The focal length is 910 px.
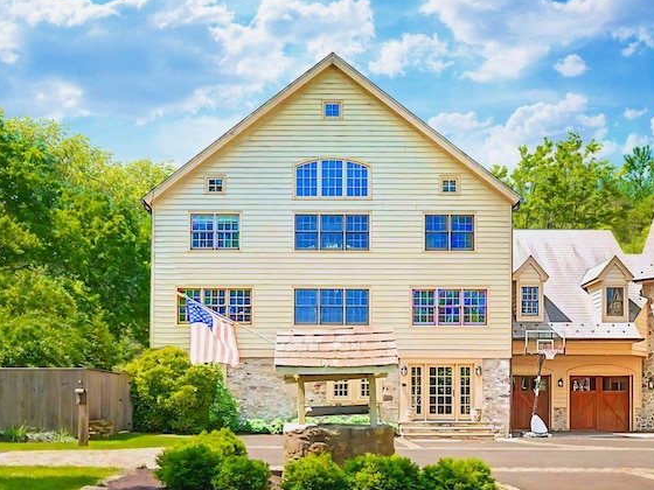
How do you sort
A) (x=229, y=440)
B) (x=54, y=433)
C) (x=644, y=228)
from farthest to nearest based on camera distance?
1. (x=644, y=228)
2. (x=54, y=433)
3. (x=229, y=440)

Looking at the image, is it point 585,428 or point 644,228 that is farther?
point 644,228

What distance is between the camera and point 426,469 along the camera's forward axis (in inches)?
518

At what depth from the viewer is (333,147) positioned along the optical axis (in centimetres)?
3037

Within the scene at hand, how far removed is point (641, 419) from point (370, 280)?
11.8m

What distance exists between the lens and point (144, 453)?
19749mm

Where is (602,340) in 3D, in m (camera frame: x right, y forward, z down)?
(9.78, 32.21, 3.39)

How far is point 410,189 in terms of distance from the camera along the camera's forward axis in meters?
30.3

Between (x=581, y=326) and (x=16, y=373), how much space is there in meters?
19.6

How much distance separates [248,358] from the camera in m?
29.8

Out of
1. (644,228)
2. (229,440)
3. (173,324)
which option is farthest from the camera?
(644,228)

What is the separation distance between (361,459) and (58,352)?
553 inches

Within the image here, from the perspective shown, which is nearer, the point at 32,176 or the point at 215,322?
the point at 215,322

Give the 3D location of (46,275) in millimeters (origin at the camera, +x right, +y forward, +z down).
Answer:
(-11045, 35756, 1217)

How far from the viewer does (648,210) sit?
60.8 metres

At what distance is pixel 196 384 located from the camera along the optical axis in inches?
1110

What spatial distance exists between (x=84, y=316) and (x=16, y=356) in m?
10.4

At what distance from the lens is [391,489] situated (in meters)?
12.6

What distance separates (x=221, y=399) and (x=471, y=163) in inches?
443

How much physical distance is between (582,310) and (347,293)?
934 cm

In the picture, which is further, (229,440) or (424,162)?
(424,162)

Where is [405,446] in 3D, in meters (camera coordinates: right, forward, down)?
(2.21, 25.38, 5.64)

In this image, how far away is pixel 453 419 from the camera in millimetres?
30021
